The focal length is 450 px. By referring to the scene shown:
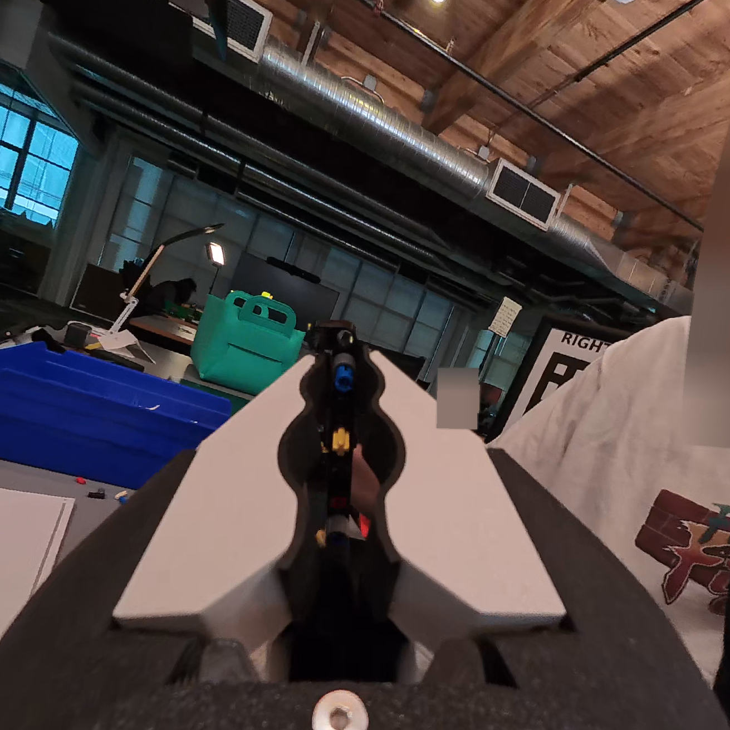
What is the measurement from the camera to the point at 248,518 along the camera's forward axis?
0.250 feet

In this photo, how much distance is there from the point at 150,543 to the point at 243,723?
3.5cm

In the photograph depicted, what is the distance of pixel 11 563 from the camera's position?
314 millimetres

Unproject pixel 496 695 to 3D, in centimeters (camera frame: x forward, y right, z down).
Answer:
(4.9, 1.5, 3.9)

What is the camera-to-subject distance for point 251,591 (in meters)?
0.064

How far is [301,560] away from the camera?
0.070 m

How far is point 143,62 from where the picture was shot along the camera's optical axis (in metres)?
5.083

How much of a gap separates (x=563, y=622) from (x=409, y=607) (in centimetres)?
2.2

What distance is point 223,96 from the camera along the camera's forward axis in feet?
17.147

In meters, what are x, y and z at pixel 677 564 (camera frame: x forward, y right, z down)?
(0.316, 0.223, 0.145)

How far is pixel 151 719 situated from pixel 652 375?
469mm

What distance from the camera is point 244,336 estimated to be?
4.728ft

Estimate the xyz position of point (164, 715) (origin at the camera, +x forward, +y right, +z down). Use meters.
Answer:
(0.045, -0.022, 0.039)

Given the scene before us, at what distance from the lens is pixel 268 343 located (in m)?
1.478

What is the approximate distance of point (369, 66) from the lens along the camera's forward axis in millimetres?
4230
